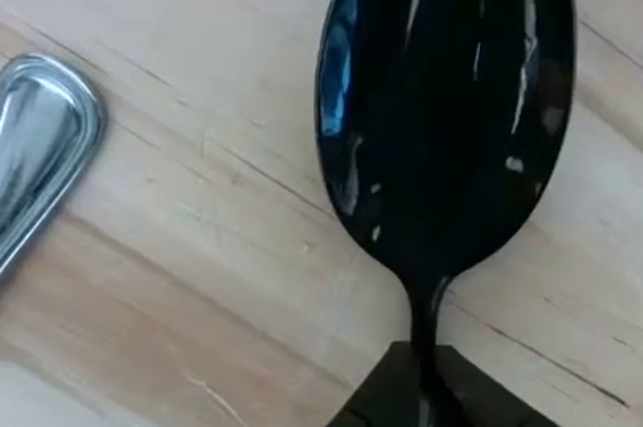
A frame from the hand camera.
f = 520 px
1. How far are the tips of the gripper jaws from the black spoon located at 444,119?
Roughly 51 millimeters.
